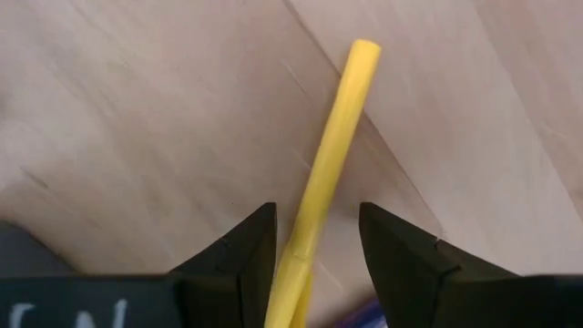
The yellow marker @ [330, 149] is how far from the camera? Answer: 10.0cm
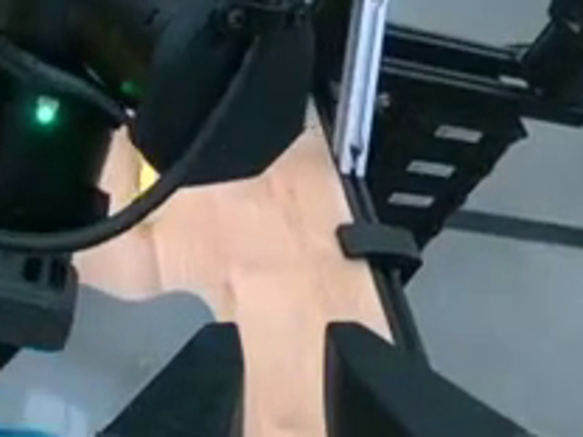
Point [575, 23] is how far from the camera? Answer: 80.1cm
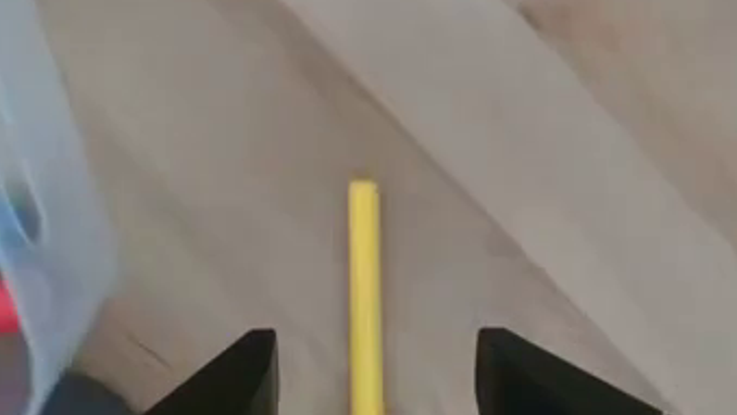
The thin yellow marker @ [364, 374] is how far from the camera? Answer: 21.9cm
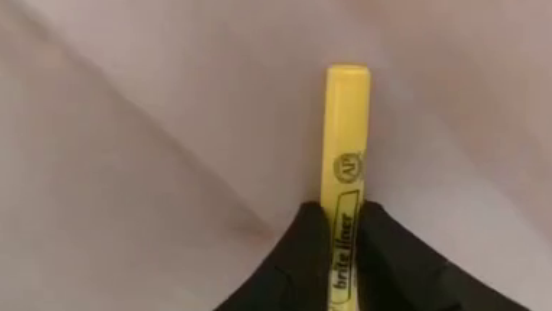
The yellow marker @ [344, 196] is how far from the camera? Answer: 10.5cm
